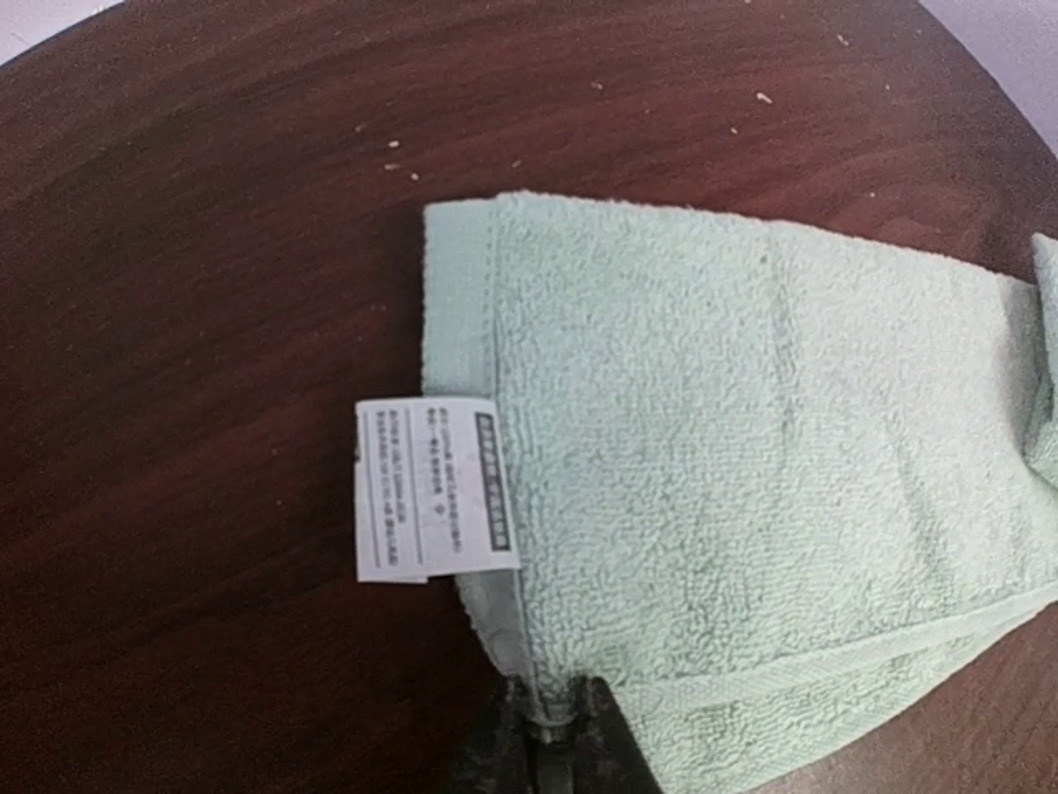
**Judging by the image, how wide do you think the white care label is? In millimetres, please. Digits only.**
28

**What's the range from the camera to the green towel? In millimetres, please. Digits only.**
117

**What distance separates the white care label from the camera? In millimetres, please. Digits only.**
100

